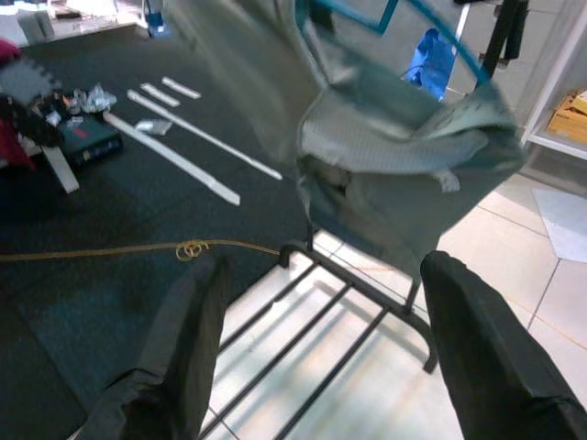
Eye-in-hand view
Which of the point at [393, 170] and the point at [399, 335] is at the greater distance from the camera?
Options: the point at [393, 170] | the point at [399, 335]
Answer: the point at [399, 335]
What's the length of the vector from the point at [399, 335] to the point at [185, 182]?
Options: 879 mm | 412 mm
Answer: 879 mm
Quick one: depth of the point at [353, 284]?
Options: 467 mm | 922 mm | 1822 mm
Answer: 922 mm
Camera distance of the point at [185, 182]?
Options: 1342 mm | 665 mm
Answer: 1342 mm
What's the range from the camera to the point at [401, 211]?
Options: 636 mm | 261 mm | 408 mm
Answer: 408 mm
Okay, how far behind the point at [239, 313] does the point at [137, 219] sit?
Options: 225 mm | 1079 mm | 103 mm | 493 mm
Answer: 225 mm
